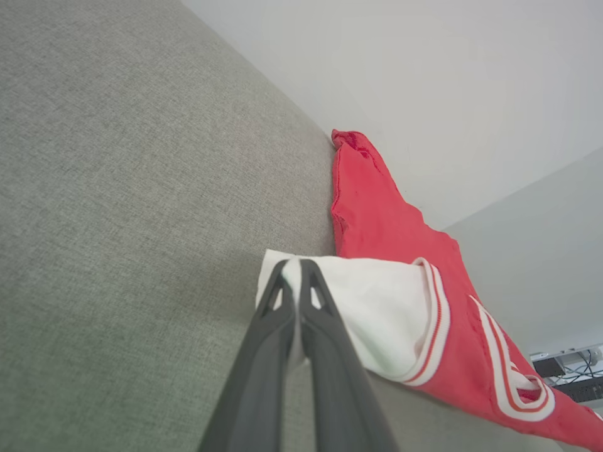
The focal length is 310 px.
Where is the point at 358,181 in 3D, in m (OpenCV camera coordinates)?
(0.062, -0.050, 0.338)

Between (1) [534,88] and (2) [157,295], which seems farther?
(1) [534,88]

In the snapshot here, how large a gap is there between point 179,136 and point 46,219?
10.1 centimetres

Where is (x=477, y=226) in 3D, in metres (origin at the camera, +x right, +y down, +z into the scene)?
(0.453, 0.002, 0.794)

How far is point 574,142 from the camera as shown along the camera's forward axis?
1.967 feet

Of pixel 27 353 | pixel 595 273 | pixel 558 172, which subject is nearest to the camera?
pixel 27 353

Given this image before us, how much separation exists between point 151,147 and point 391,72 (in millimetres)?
474

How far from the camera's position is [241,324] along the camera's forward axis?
181 millimetres

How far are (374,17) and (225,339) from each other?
0.52 m

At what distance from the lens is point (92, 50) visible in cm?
20.1

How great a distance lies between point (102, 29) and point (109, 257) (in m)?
0.18

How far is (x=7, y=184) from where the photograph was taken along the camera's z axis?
0.14m

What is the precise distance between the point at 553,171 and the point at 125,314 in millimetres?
827

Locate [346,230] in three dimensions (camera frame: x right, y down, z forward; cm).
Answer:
(3.8, 0.3, 26.7)

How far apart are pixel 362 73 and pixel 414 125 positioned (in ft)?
0.49

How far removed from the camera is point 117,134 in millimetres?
183

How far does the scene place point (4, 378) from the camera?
0.367ft

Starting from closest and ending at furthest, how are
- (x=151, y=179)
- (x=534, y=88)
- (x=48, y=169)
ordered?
(x=48, y=169)
(x=151, y=179)
(x=534, y=88)

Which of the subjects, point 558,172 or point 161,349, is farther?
point 558,172

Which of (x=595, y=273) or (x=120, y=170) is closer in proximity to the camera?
(x=120, y=170)

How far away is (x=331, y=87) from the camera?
0.56 meters

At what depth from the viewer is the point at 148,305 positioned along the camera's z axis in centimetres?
15.4

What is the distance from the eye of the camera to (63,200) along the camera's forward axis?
147mm
